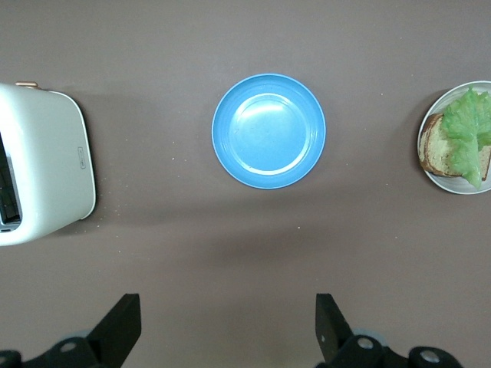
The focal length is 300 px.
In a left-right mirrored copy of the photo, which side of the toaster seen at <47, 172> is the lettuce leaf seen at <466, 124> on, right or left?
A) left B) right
A
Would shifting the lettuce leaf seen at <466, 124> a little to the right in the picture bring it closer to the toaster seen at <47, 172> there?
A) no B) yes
A
